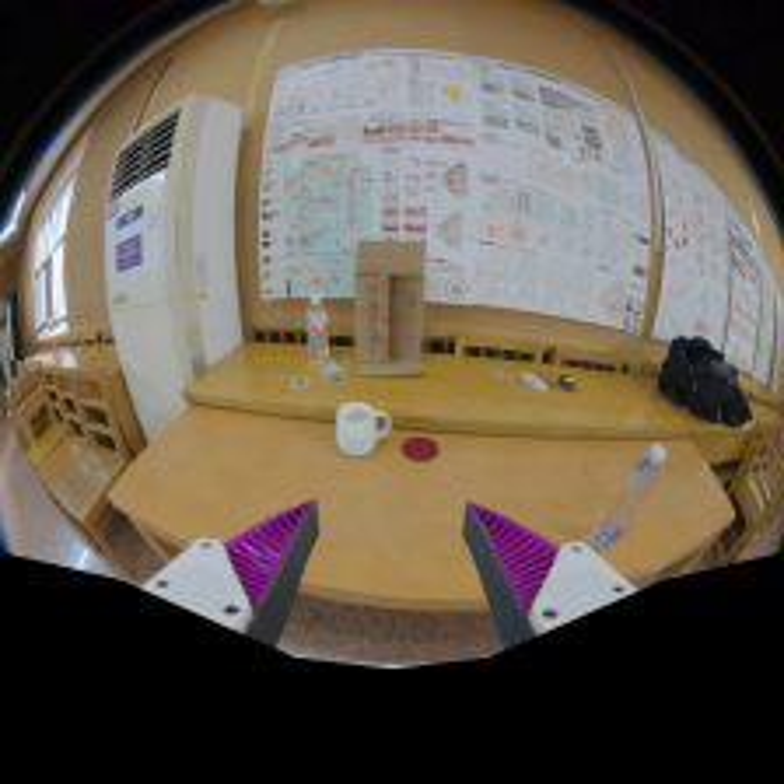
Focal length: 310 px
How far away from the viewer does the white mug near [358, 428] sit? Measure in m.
It's 0.639 metres away.

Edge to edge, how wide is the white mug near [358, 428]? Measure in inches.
Approximately 4.4 inches.

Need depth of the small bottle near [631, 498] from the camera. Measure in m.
Somewhere near 0.369 metres.

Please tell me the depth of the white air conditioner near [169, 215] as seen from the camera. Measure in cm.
Somewhere near 62.8 centimetres.

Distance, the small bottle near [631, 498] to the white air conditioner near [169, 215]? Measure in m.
Roughly 1.345 metres.

